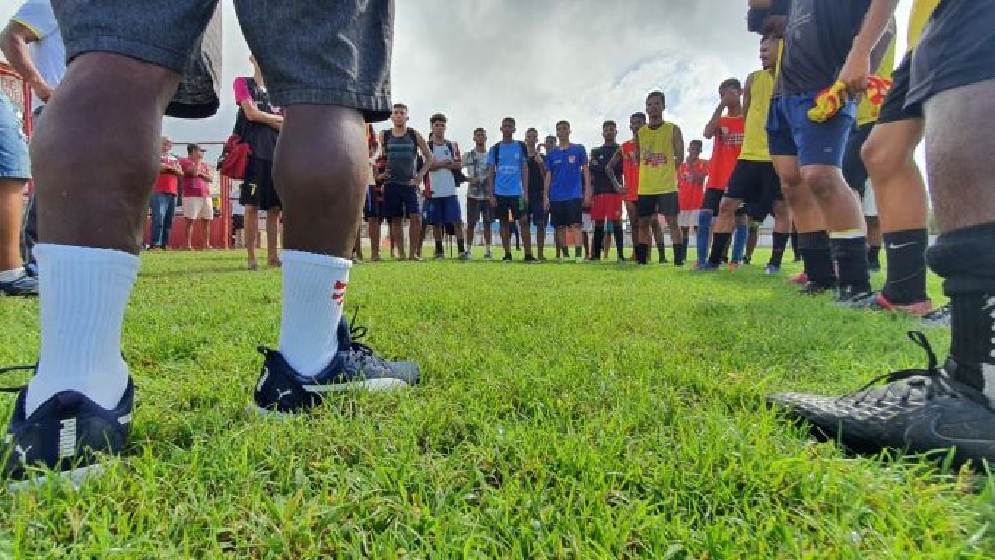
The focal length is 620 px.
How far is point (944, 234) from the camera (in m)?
0.956
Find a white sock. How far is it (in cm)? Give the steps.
Location: (82, 323)
Edge pixels: (76, 390), (88, 248)
Span in the image = √((88 - 76)² + (390 - 248)²) = 143 px
Real span ≈ 19.0 cm
Depth = focal length · real span / span in the image = 620 · 19.0 / 143 = 82.4 cm
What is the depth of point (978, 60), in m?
0.964
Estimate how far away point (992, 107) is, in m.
0.935
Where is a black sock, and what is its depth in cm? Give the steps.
Location: (906, 266)
Edge pixels: (903, 304), (909, 229)
Span in the image = √((909 - 903)² + (304 - 229)²) = 75 px
Real span ≈ 22.7 cm
Depth = focal length · real span / span in the image = 620 · 22.7 / 75 = 187.7 cm
